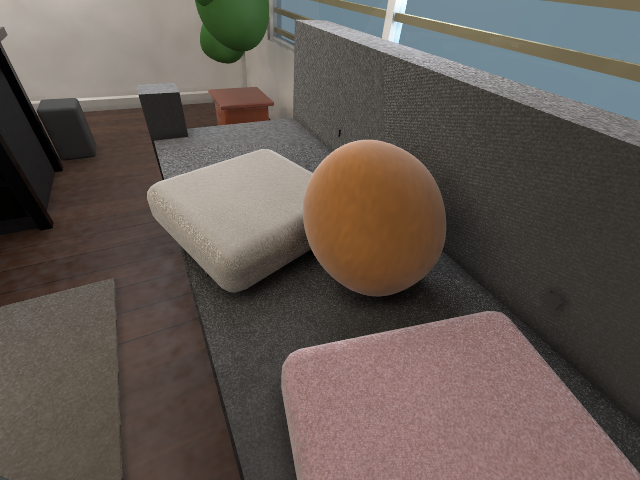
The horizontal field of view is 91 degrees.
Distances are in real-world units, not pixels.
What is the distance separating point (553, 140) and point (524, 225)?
0.196 metres

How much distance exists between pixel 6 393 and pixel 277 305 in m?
0.922

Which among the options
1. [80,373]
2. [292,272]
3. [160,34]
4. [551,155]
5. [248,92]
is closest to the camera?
[551,155]

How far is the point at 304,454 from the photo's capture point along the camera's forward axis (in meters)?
0.453

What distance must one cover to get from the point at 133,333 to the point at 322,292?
2.604ft

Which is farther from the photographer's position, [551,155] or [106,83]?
[106,83]

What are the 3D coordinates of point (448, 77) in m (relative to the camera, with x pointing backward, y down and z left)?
(-0.825, -0.427, -0.337)

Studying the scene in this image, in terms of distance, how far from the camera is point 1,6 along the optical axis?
2.197 m

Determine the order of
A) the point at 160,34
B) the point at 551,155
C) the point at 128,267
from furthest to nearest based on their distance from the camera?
the point at 160,34 > the point at 128,267 > the point at 551,155

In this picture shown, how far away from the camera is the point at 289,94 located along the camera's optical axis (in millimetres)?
2370

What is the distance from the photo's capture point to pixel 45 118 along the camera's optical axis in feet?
6.117

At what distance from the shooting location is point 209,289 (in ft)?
2.662

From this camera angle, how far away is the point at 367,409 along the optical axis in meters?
0.492

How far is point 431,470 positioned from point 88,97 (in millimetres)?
3504

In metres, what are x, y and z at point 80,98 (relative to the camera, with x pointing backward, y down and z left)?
(-2.662, -1.198, 2.028)

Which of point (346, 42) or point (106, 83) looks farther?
point (106, 83)

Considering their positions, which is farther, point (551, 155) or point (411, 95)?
point (411, 95)

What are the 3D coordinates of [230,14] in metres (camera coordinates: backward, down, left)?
(-1.797, -1.289, 0.512)

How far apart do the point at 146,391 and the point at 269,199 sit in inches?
29.06

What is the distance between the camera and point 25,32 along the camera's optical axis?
2.323 m

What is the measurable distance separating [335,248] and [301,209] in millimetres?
227

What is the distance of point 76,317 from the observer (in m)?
1.177

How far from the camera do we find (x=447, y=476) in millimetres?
434
